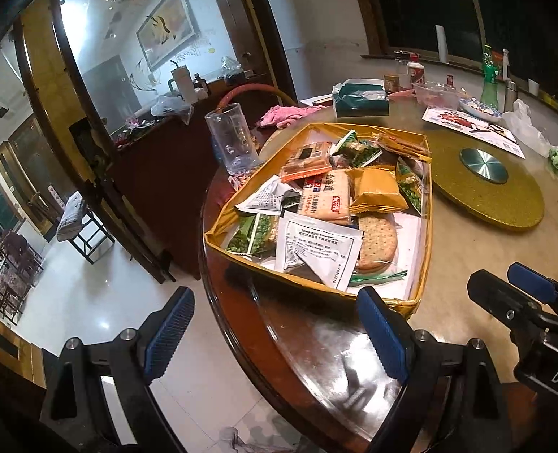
Q: What distance is the gold snack tray located at (415, 301) from the camera at?
A: 0.133 m.
Q: How far away from the viewer does the spot at (227, 42) sit?
A: 1.193 m.
Q: Does the gap between the lens and the spot at (115, 309) exceed 0.5 m?
A: Yep.
Q: quick q: the spot at (390, 213) under 0.3 m from the cam?
A: Yep.
Q: need distance the gold snack tray located at (415, 301) to the spot at (227, 42)
A: 1.837 m.
Q: Estimate depth: the spot at (427, 101).
A: 0.481 m.
Q: Between the spot at (233, 181) and the spot at (95, 316), which is nearer the lens?
A: The spot at (233, 181).
